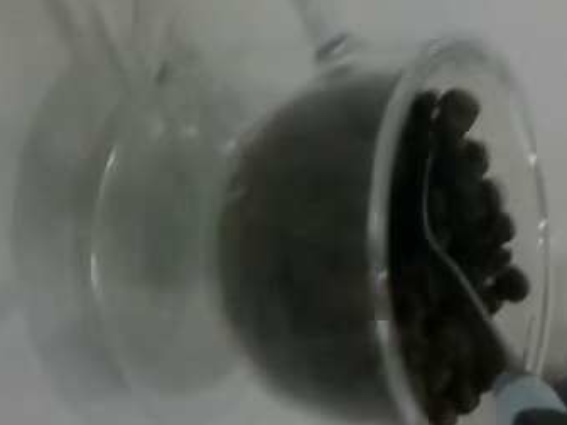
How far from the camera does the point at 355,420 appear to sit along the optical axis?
204 millimetres

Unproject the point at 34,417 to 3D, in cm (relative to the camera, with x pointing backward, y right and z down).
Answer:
(-22.3, -5.5, 4.5)

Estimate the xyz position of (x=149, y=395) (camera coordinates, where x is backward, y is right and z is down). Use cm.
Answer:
(-25.5, -3.3, 4.6)

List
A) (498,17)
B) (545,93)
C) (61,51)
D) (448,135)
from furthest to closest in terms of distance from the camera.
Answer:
(545,93)
(498,17)
(61,51)
(448,135)

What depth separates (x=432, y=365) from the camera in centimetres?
20.5

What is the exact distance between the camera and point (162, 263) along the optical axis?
0.851 ft

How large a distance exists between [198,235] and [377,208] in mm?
96

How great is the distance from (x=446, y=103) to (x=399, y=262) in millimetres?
35

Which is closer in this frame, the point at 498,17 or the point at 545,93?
the point at 498,17

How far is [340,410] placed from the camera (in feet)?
0.67

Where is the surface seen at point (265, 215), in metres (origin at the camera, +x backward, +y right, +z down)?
(-0.200, -0.003, 0.000)

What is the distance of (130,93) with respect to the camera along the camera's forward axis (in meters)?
0.25

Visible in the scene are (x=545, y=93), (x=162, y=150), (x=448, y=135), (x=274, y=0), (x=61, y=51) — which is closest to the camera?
(x=448, y=135)

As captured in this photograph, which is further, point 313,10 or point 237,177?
point 313,10

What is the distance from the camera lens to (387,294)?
0.19 metres

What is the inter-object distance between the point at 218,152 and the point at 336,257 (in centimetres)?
9.9

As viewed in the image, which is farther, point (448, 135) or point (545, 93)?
point (545, 93)

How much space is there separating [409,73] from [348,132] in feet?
0.06

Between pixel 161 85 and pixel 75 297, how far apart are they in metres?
0.06

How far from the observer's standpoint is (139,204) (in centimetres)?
25.3

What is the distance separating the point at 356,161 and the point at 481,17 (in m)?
0.26

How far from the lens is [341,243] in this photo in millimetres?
188

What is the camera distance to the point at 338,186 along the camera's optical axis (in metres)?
0.19
